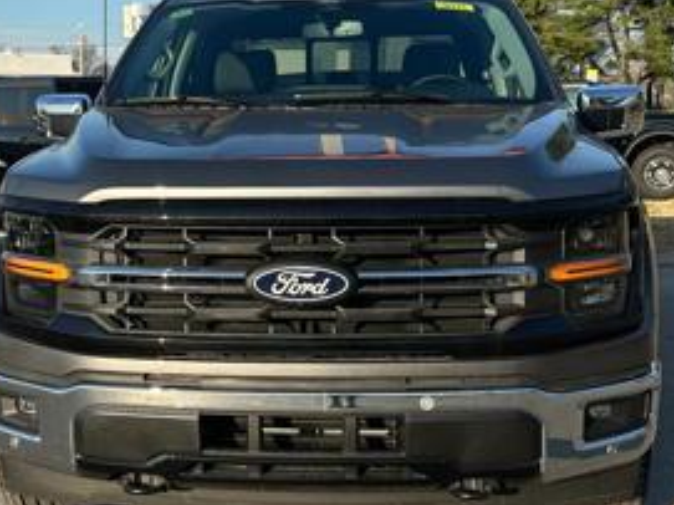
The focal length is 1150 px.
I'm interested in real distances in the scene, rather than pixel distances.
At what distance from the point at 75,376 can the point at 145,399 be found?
0.24m

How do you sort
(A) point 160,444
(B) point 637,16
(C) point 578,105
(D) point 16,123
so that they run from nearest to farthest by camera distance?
(A) point 160,444 < (C) point 578,105 < (D) point 16,123 < (B) point 637,16

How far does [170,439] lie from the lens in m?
3.15

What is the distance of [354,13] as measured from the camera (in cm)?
509

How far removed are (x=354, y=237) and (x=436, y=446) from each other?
61 centimetres

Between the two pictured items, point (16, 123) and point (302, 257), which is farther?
point (16, 123)

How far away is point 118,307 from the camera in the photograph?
10.7 ft

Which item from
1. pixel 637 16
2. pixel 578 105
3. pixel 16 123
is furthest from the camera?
pixel 637 16

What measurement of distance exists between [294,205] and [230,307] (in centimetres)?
34

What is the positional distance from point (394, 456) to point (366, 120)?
1.36 m

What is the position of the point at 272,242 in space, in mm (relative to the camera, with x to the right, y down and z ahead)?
(-180, -27, 3195)

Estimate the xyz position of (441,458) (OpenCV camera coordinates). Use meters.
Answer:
(0.28, 0.56, 3.12)

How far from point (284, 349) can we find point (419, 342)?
369 mm

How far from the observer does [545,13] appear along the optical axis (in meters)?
57.2

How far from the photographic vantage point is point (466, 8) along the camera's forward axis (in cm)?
519

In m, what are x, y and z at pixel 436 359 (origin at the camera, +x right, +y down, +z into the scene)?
(0.27, 0.29, 3.15)

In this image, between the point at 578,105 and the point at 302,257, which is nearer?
the point at 302,257

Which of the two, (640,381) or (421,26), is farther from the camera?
(421,26)

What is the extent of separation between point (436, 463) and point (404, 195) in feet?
2.41

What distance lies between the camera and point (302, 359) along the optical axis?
10.3ft

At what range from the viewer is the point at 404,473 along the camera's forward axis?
3157mm

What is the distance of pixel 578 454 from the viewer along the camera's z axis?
3270 mm

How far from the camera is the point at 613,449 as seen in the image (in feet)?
11.0
